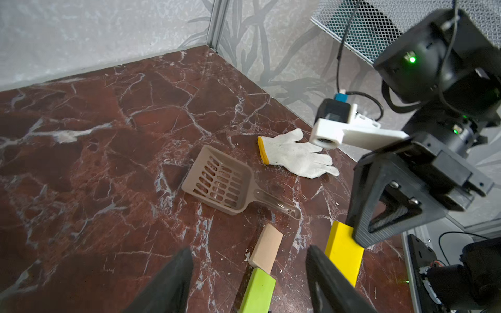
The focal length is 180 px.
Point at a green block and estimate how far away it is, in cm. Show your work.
Pixel: (256, 301)
Endpoints: (246, 289), (271, 297)
Span in pixels = sqrt((271 - 246)^2 + (297 - 289)^2) = 26 px
True span: about 3.3 cm
Distance = focal length * true span / span in pixels = 180 * 3.3 / 26 = 22.8 cm
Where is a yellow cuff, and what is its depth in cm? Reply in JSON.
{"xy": [265, 160], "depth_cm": 35.9}
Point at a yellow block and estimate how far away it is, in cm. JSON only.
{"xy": [343, 250], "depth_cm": 17.4}
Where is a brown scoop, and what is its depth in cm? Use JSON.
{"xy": [220, 181], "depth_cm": 29.7}
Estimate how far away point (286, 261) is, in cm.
26.8
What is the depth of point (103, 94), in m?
0.301
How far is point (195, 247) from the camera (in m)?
0.229
